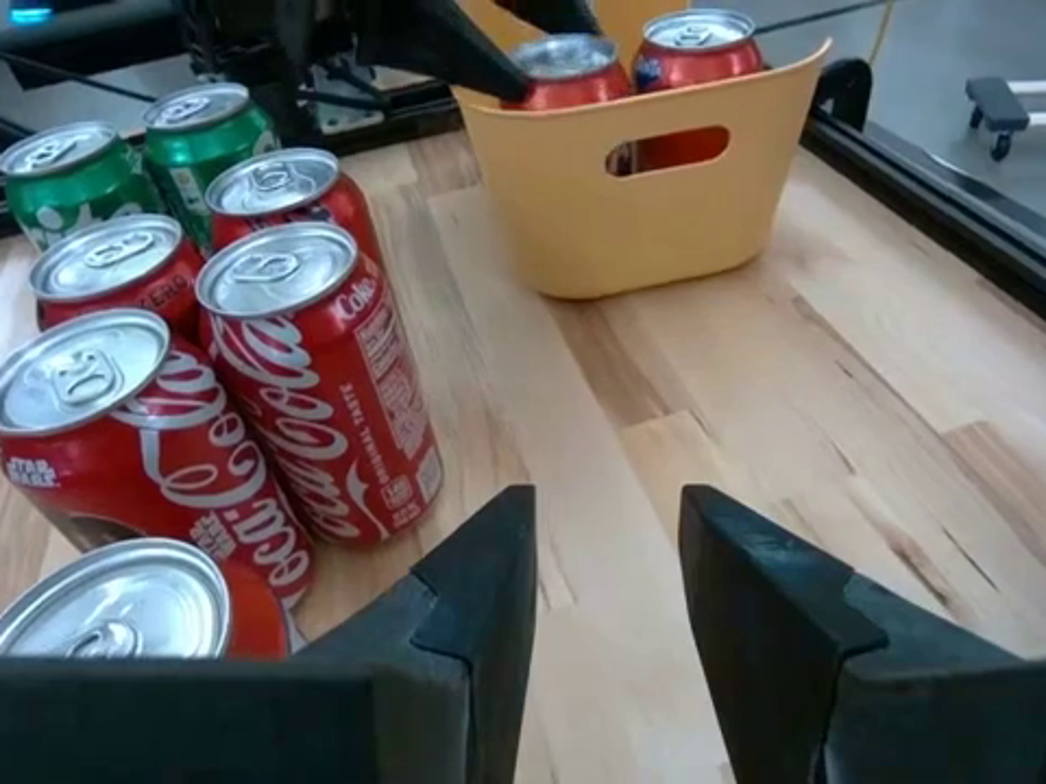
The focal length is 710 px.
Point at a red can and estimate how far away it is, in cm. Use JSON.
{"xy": [129, 456], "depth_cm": 20.2}
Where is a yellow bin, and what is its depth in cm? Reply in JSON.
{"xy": [613, 236], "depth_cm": 36.7}
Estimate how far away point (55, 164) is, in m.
0.324
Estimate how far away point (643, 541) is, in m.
0.290
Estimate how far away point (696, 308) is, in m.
0.392
